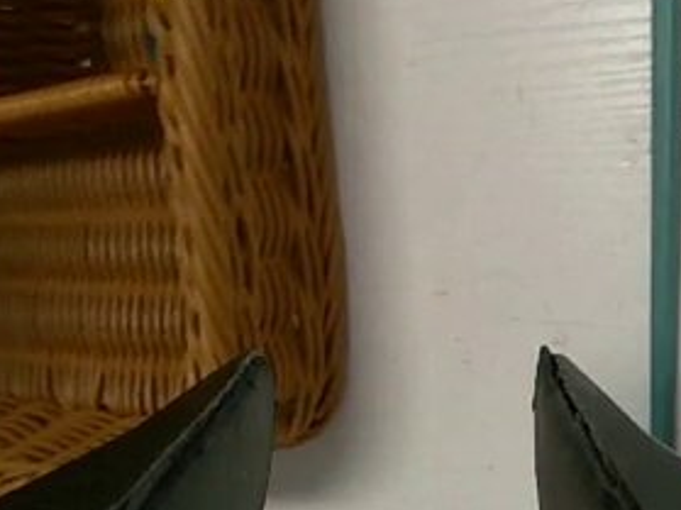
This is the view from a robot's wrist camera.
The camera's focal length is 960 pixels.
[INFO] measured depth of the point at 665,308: 24 centimeters.
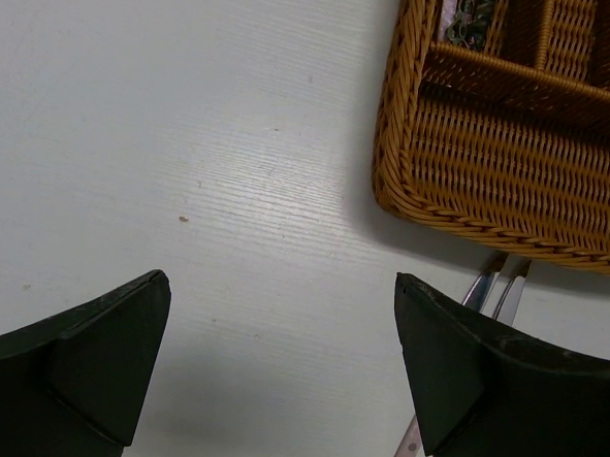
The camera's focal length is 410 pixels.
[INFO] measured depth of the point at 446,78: 32 centimeters.
